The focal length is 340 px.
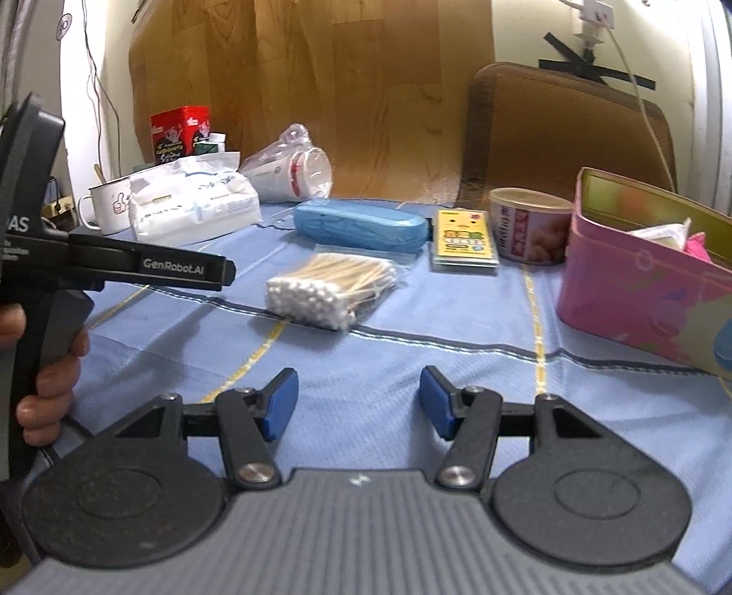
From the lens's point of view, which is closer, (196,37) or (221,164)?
(221,164)

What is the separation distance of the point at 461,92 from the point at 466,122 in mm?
51

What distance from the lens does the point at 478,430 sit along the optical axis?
7.3cm

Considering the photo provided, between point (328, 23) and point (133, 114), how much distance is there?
502 mm

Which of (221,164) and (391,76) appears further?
(391,76)

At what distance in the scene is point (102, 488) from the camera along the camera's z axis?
4.2 centimetres

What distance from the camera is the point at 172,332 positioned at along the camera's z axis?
210mm

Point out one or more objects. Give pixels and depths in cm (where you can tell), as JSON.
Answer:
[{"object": "cotton-swab bag", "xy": [334, 284], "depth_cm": 20.6}, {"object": "counter", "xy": [412, 357], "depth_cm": 18.2}, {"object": "white packet", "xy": [664, 234]}, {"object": "pink tin", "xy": [641, 284], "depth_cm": 15.1}]

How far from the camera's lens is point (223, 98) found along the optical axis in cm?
55.6

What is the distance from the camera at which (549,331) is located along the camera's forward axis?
191 millimetres

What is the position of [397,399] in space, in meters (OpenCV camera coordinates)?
(0.019, 0.050, 0.157)

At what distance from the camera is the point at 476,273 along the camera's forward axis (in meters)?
0.265

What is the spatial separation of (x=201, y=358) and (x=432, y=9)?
573mm

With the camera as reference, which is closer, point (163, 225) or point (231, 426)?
point (231, 426)

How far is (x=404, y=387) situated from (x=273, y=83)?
0.589m

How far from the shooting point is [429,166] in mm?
527

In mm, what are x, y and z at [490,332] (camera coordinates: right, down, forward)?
(82, 23, 197)

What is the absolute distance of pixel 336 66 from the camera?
0.485 m
